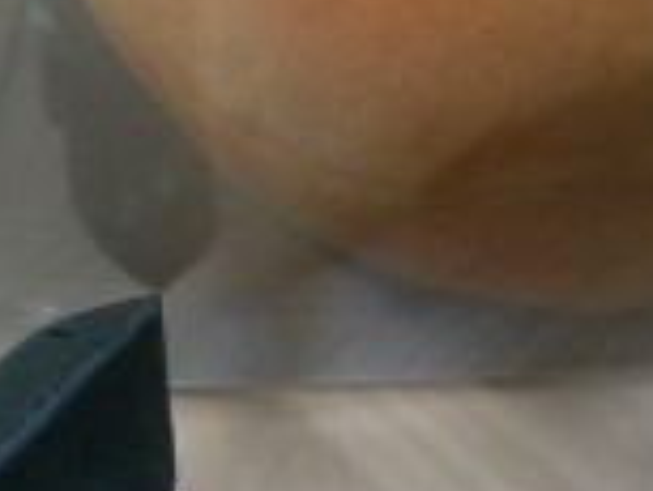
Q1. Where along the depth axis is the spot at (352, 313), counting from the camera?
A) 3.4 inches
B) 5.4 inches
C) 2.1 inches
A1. B)

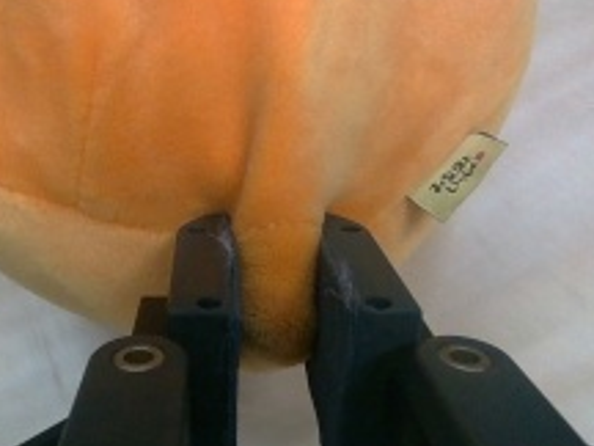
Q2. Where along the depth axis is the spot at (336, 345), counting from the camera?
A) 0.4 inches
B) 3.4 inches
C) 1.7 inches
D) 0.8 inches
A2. B)

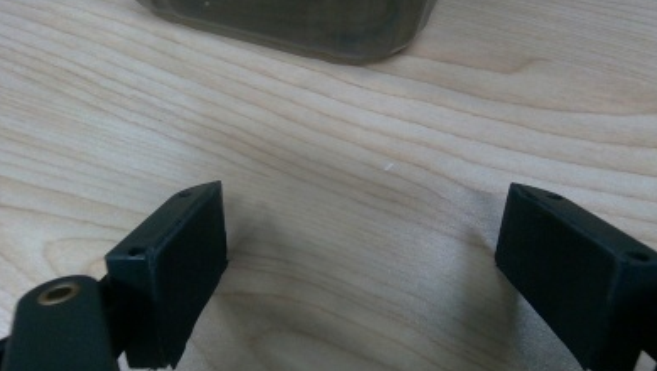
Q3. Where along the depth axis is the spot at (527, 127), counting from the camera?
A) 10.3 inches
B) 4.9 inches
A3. B)

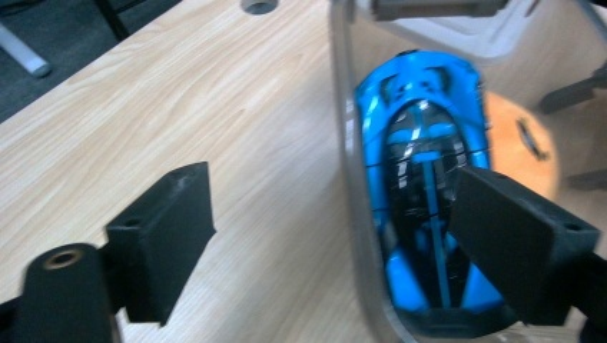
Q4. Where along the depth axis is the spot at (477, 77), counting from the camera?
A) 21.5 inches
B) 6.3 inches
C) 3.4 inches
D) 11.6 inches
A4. B)

